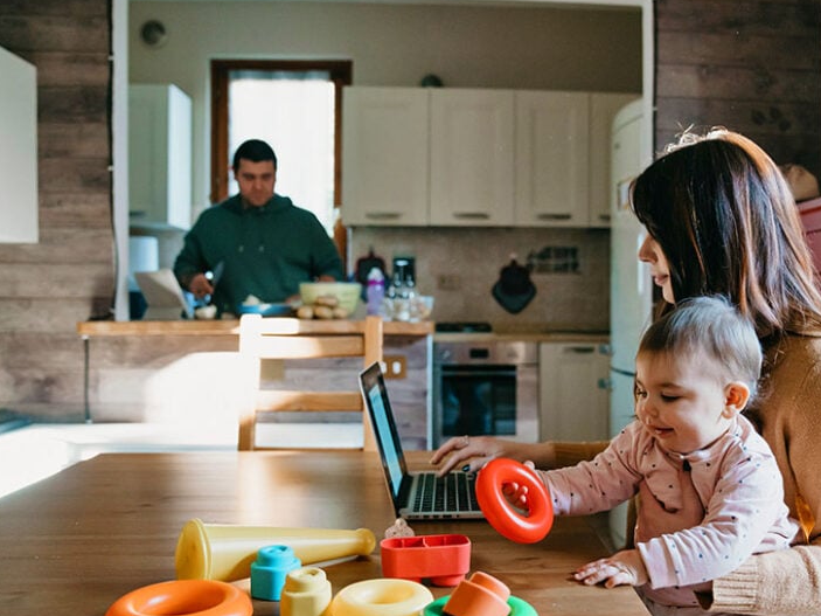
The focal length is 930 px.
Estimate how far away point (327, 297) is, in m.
3.17
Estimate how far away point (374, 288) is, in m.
4.38
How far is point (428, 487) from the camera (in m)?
1.52
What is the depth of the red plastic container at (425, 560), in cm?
103.1
